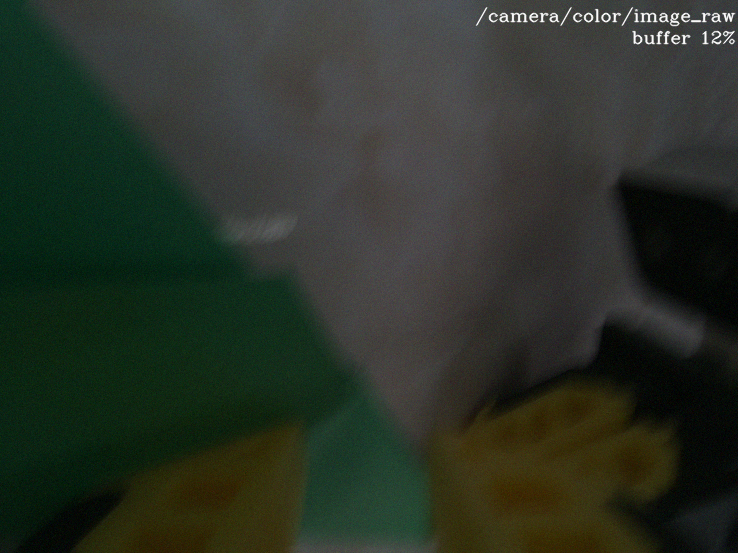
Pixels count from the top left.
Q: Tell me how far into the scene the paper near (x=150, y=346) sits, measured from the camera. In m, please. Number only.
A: 0.067
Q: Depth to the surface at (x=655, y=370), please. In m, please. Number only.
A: 0.128
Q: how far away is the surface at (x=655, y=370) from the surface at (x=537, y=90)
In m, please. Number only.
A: 0.094
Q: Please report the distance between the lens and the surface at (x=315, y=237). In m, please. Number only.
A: 0.094
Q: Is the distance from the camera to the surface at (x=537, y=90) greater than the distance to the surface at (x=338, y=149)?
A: yes
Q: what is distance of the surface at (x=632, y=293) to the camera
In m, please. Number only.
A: 0.245
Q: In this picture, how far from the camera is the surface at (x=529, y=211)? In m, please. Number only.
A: 0.155
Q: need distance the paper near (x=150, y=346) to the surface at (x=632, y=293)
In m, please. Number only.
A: 0.252
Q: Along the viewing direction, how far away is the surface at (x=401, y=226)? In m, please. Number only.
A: 0.112
